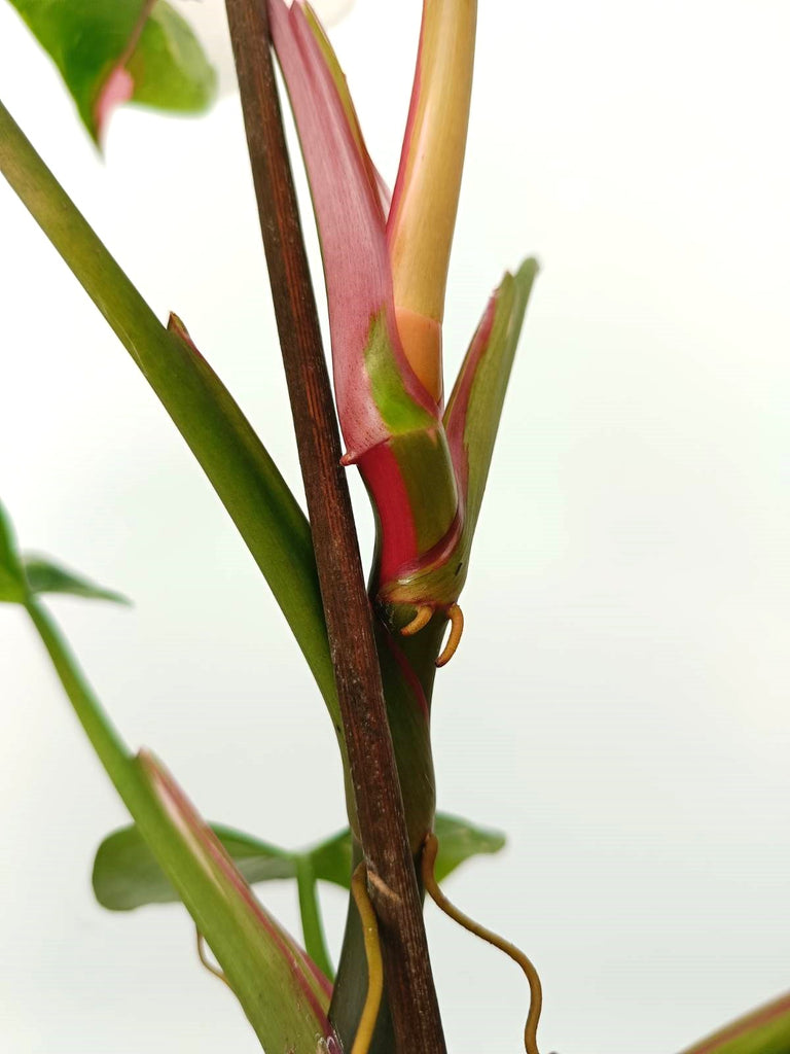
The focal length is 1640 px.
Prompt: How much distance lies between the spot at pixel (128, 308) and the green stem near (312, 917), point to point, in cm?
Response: 15.9

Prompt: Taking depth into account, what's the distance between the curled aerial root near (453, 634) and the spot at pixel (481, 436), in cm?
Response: 3.9

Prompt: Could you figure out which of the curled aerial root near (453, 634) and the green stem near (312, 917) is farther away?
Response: green stem

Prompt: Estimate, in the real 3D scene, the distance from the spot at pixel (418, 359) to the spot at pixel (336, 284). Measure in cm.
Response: 1.9

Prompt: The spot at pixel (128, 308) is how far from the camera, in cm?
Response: 27.2

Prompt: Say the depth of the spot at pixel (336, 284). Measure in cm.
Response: 27.3

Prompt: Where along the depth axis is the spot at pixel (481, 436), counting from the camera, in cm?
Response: 29.3

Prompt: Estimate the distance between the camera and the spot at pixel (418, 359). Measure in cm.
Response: 27.1

